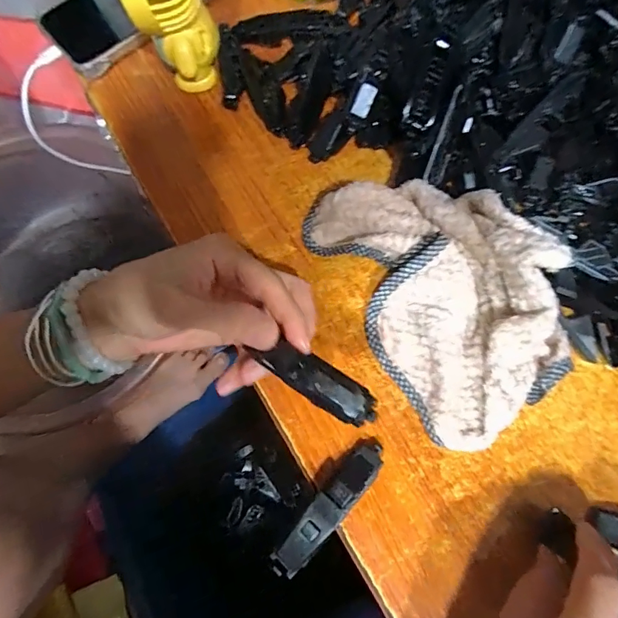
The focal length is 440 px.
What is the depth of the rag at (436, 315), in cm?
26.0
